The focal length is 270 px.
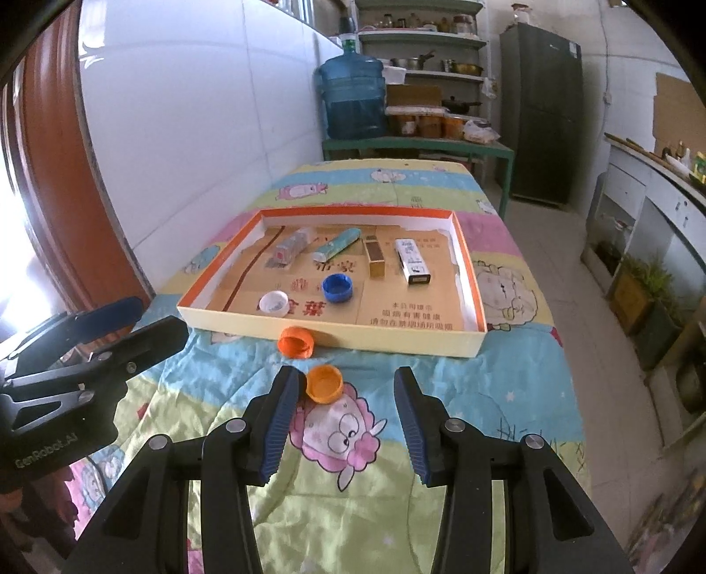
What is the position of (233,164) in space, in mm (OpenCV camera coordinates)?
(-236, -283, 473)

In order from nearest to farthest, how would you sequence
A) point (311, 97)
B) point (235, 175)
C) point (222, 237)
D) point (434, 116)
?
point (222, 237) < point (235, 175) < point (311, 97) < point (434, 116)

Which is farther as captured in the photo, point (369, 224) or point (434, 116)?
point (434, 116)

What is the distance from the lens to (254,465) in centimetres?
6.4

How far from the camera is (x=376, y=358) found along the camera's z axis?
222 mm

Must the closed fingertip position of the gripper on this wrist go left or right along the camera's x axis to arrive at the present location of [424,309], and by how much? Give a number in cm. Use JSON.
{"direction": "right", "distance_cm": 7.3}

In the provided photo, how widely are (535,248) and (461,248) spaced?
132.4 cm

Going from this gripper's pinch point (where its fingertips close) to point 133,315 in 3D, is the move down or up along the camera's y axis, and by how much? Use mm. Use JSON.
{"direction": "up", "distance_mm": 27}

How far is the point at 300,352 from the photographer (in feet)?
0.766

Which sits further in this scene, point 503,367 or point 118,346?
point 503,367

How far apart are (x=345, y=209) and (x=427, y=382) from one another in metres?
0.276

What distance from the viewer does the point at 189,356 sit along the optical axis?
0.771ft

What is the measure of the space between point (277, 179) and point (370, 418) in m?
0.668

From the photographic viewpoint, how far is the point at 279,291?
0.908 ft

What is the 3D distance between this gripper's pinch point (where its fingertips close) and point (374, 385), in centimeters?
8.3

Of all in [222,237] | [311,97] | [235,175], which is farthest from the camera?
[311,97]

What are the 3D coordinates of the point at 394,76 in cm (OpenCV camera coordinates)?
(23.3, -114.6, 101.5)

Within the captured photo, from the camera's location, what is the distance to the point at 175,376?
221mm

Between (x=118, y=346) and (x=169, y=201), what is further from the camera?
(x=169, y=201)

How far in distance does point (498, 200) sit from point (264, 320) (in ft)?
6.565

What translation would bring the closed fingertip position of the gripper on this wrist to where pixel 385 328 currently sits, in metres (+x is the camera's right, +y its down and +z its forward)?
(0.028, -0.017, 0.076)

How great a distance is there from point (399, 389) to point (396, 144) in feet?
3.563

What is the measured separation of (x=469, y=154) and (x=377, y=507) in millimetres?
2079

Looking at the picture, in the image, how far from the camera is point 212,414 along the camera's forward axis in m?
0.193

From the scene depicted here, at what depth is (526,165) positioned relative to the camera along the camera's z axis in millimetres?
1516

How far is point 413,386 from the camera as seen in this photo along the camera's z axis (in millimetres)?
103

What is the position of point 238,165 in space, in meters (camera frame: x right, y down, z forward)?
(-0.232, -0.287, 0.487)
